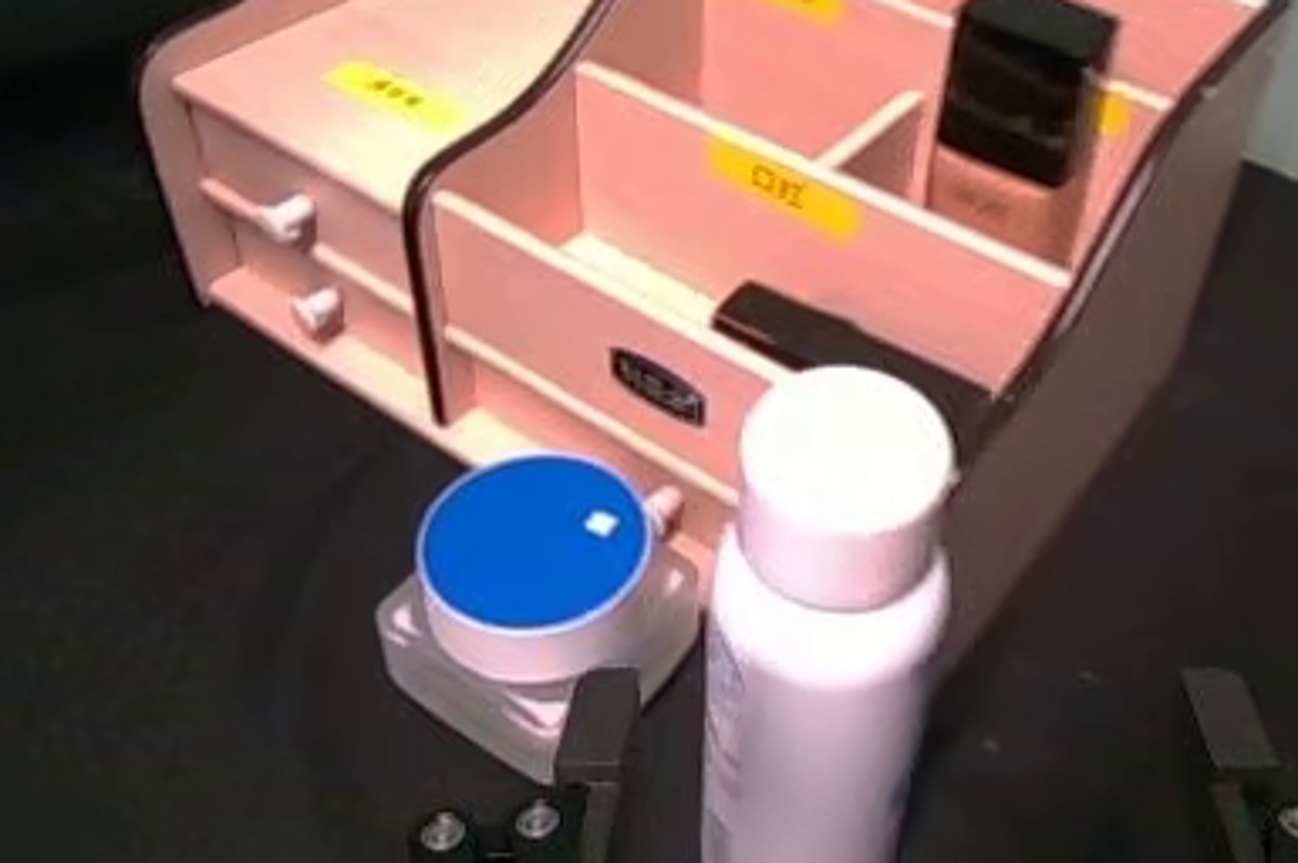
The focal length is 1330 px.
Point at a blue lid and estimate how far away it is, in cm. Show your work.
Position in the image: (537, 541)
Edge pixels: (419, 542), (649, 542)
Span in pixels = 649 − 419 = 230 px
Physical span ≈ 5.3 cm
Distance = focal length × physical span ÷ span in pixels = 1330 × 5.3 ÷ 230 = 30.6 cm
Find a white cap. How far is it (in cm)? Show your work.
Position in the image: (844, 453)
Edge pixels: (840, 609), (849, 369)
Span in pixels = √((849 − 840)² + (609 − 369)²) = 240 px
Physical span ≈ 4.0 cm
Distance = focal length × physical span ÷ span in pixels = 1330 × 4.0 ÷ 240 = 22.2 cm
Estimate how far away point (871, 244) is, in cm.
34.6
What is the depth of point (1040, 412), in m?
0.317
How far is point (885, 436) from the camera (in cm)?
22.1
